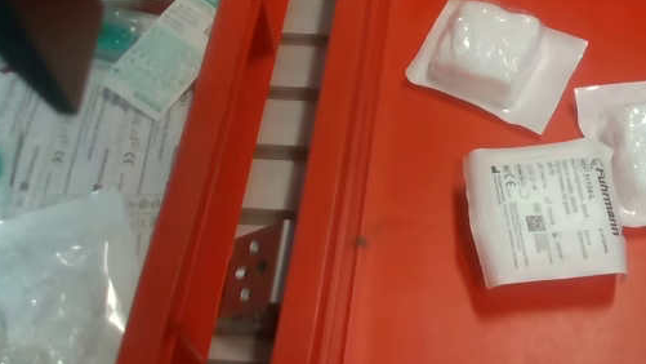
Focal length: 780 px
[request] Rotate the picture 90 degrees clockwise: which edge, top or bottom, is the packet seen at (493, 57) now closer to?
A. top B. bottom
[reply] B
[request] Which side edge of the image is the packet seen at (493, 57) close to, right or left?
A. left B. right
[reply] B
